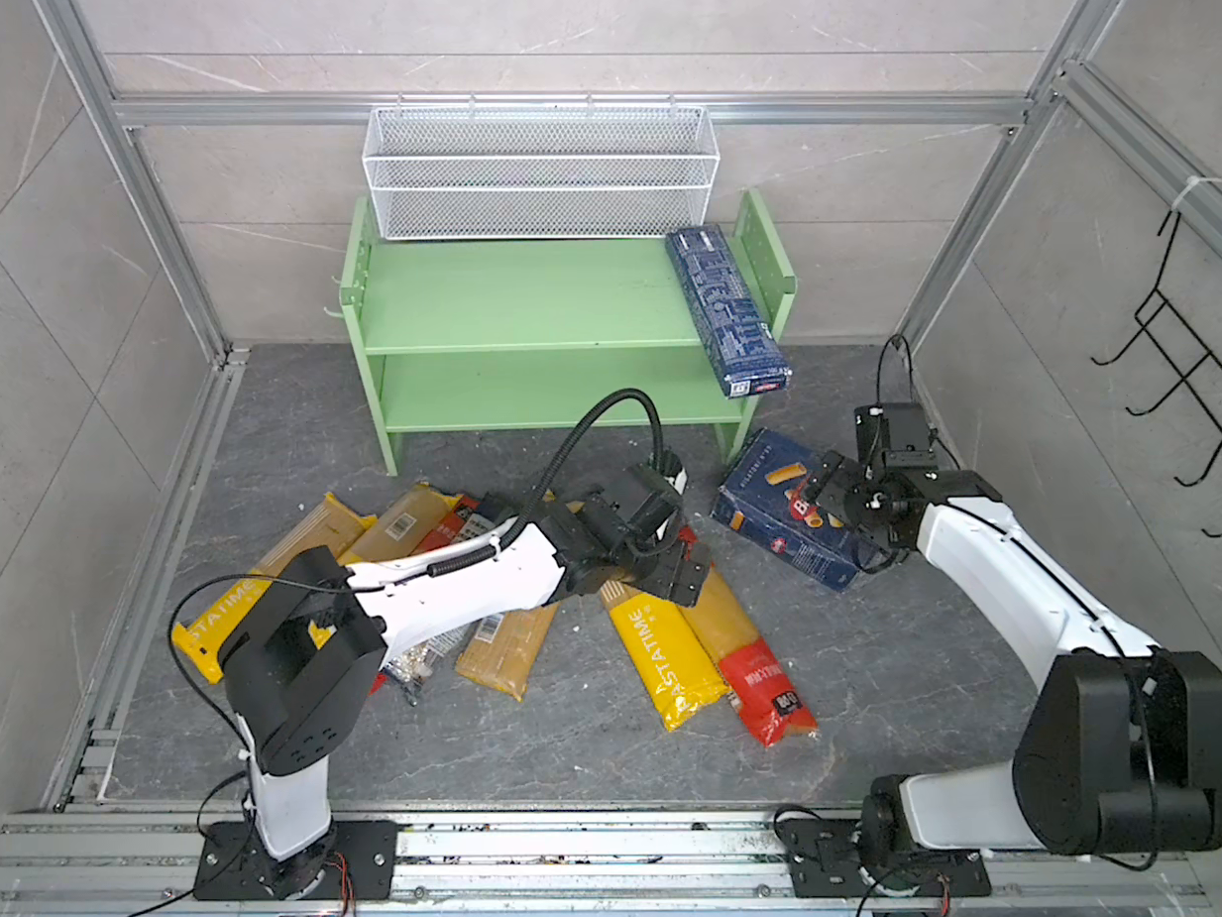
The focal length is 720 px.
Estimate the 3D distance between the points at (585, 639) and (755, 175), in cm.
67.8
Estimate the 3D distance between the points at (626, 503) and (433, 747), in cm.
40.2
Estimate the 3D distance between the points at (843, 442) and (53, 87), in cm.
115.3
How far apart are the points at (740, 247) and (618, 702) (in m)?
0.60
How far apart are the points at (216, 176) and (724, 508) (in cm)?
84.5
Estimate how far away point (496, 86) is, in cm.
92.2
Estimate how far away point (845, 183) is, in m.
1.03
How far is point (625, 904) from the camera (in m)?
0.73
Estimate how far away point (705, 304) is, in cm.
84.2
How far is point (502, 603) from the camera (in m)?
0.57
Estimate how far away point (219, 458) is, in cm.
108.9
